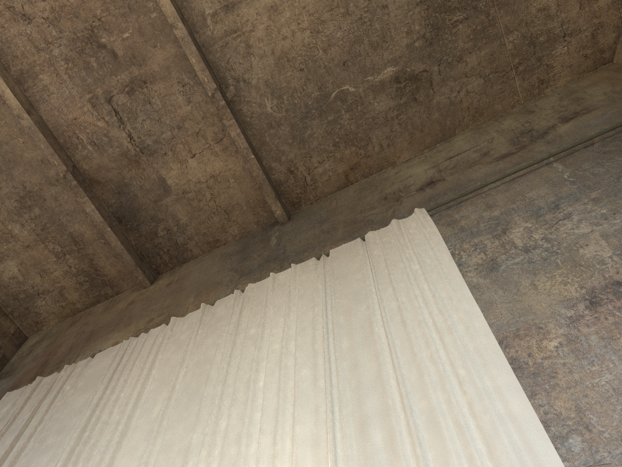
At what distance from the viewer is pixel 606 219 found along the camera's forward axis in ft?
18.8

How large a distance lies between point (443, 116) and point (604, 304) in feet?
20.1

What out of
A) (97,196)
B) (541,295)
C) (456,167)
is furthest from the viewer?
(97,196)

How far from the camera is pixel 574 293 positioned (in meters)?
4.92

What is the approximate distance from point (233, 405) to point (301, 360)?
87 centimetres

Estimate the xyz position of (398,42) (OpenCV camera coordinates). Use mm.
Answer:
(1484, -3206, 9639)

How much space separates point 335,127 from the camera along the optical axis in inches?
400

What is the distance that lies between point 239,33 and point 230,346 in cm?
560

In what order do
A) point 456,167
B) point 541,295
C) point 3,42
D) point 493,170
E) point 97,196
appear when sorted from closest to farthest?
point 541,295 < point 493,170 < point 456,167 < point 3,42 < point 97,196

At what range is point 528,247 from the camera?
19.5 ft

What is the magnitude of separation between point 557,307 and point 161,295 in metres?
7.38

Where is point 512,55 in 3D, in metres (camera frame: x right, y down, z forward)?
(3.46, -3.03, 9.71)

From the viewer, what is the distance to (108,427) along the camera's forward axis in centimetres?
643

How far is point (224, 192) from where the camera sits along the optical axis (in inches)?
419

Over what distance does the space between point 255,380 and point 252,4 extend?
6.49 metres

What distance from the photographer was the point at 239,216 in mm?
10816

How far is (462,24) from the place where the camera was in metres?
9.53

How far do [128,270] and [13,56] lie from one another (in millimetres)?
4289

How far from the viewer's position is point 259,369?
5.96 metres

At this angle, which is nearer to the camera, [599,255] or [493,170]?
[599,255]

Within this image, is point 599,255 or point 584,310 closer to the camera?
point 584,310

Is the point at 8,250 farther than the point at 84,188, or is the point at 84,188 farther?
the point at 8,250

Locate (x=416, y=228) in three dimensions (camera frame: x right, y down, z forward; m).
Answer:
(1.41, -0.06, 7.25)
